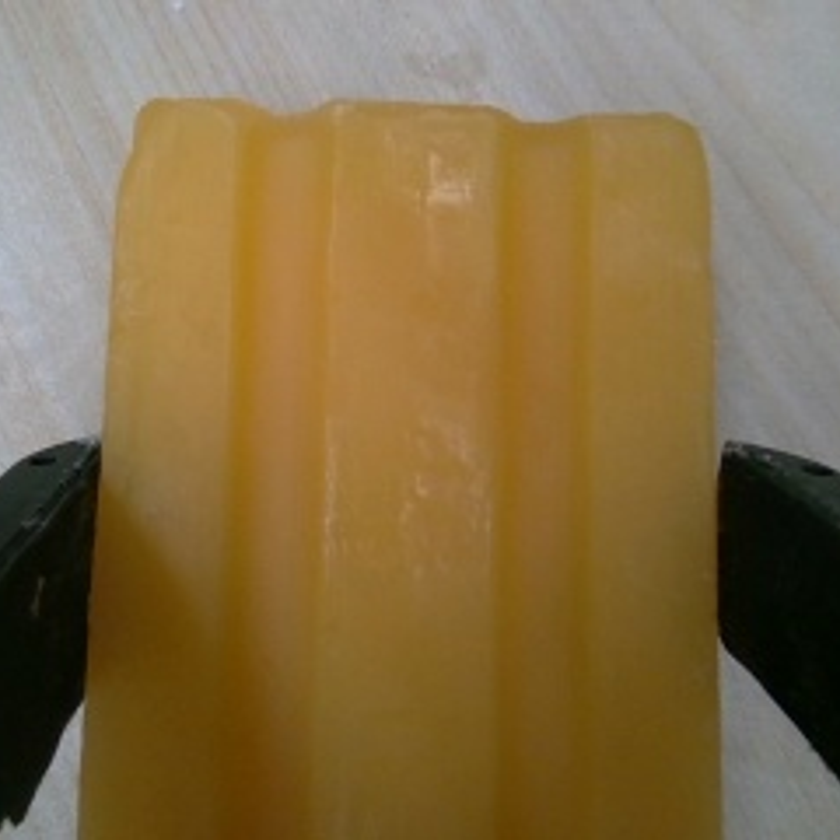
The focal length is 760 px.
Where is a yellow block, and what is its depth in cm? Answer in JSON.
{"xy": [404, 579], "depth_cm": 7.2}
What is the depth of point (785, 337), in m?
0.117
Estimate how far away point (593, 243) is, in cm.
9.2
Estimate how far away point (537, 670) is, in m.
0.087
